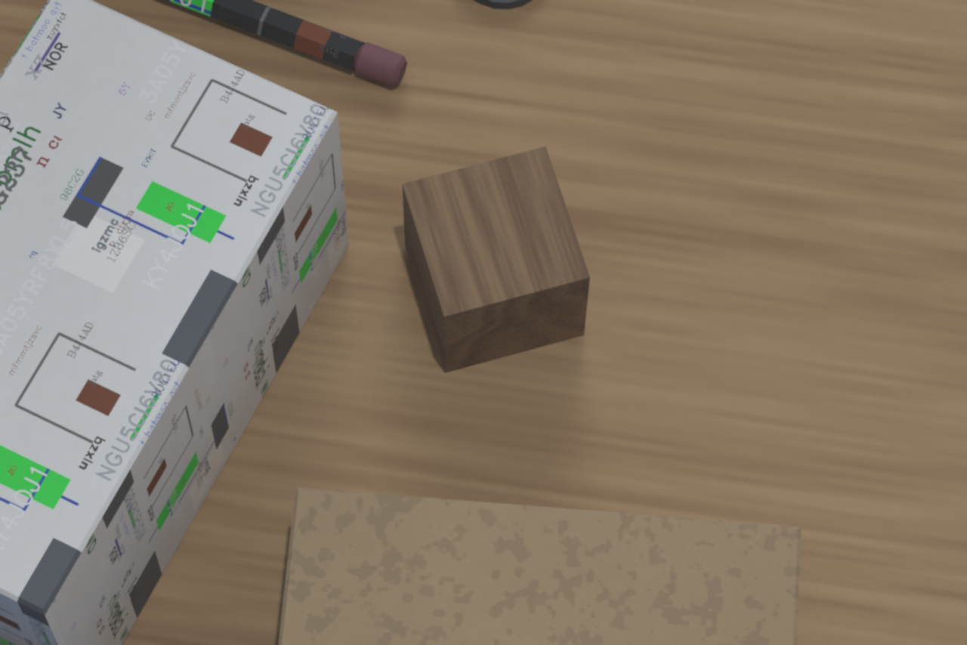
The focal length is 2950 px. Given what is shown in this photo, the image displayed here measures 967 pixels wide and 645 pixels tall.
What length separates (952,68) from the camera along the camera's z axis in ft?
2.31

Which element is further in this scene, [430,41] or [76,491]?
[430,41]

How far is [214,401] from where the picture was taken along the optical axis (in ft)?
2.06

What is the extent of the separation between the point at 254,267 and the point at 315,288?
60 mm

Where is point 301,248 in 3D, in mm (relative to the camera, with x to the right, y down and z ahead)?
(-40, -16, 642)

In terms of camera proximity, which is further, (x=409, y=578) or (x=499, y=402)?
(x=499, y=402)

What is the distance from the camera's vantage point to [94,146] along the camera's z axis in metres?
0.61

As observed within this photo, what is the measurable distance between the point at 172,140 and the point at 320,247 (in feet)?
0.18

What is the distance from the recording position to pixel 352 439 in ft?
2.18

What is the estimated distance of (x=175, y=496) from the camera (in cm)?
63.3

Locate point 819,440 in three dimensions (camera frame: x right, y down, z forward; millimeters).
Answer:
(76, 27, 666)

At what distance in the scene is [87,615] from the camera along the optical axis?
1.990 ft

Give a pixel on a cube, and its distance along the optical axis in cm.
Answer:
[495, 259], 64.6 cm

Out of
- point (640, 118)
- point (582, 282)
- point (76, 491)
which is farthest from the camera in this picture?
point (640, 118)

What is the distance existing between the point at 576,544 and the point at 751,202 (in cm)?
11.1

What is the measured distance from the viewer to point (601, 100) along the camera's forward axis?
69.9 cm

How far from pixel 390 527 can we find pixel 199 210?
78 millimetres

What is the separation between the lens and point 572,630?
2.008ft
